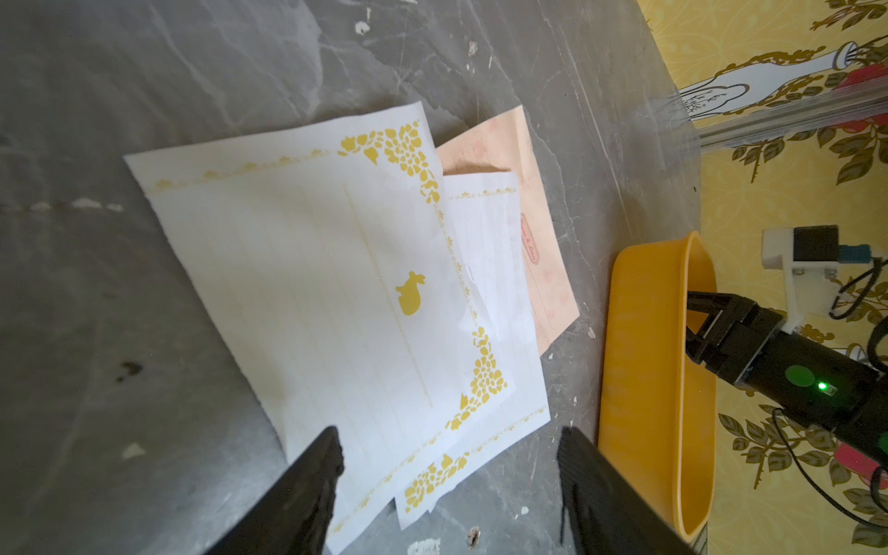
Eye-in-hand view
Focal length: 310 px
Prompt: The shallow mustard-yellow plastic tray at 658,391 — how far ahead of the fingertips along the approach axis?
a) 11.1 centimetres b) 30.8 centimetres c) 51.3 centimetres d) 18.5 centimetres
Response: a)

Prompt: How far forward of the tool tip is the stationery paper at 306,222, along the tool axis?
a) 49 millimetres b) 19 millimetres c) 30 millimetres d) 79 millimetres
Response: a)

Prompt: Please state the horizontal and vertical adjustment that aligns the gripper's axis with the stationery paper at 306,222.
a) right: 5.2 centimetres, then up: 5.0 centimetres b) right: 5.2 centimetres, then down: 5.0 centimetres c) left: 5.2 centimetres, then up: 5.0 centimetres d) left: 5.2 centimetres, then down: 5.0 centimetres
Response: c)

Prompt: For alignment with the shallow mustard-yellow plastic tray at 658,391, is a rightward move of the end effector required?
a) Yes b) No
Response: a)

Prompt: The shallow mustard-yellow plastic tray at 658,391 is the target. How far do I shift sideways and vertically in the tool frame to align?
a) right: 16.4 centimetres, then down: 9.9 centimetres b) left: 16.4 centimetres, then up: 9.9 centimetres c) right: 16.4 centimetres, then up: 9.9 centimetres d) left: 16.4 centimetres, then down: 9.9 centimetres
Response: a)

